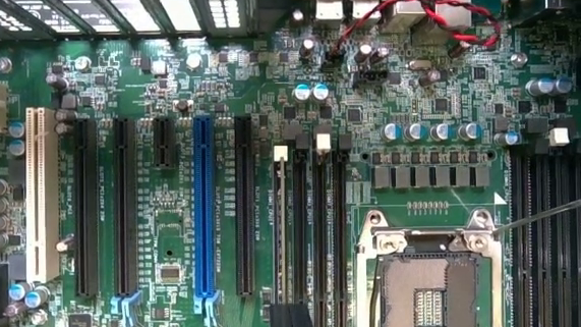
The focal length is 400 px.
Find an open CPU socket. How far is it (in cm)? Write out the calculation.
Position in the image: (430, 300)
Edge pixels: (356, 298), (502, 296)
Span in pixels = √((502 - 356)² + (298 - 296)²) = 146 px
True span ≈ 7.8 cm
Depth = focal length × true span / span in pixels = 400 × 7.8 / 146 = 21.4 cm
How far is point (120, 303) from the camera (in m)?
0.196
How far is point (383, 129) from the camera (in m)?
0.204
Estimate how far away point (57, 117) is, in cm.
19.8
